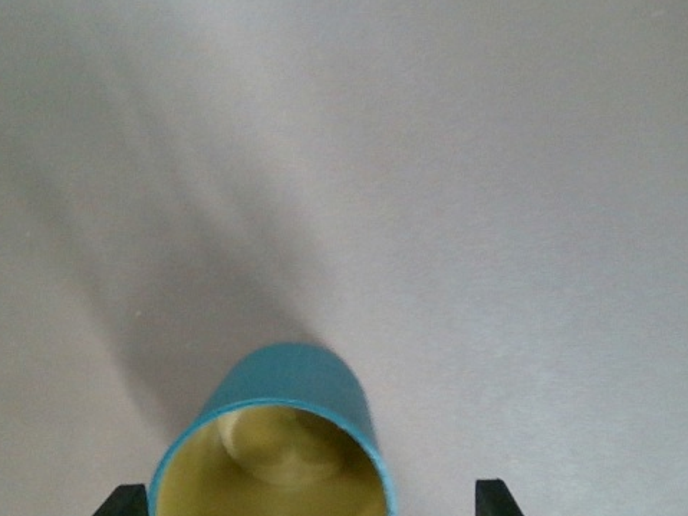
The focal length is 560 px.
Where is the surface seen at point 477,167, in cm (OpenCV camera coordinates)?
(6.4, -4.3, 26.6)

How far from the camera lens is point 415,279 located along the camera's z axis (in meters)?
0.269

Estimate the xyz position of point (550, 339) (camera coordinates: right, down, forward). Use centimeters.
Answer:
(10.2, 4.1, 27.1)

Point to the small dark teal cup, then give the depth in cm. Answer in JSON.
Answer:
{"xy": [272, 515], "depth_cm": 24.6}

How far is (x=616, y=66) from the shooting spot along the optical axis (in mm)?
264

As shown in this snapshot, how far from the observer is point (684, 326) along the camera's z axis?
0.272 meters

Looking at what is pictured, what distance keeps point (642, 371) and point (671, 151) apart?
109 millimetres

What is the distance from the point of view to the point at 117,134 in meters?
0.263

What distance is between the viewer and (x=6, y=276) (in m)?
0.266

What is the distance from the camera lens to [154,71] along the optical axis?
0.261 metres

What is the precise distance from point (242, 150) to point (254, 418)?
12.8 cm

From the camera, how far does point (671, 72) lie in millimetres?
265

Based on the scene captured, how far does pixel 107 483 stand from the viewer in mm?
272

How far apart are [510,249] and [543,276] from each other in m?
0.021

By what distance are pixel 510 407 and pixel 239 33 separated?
0.222 m
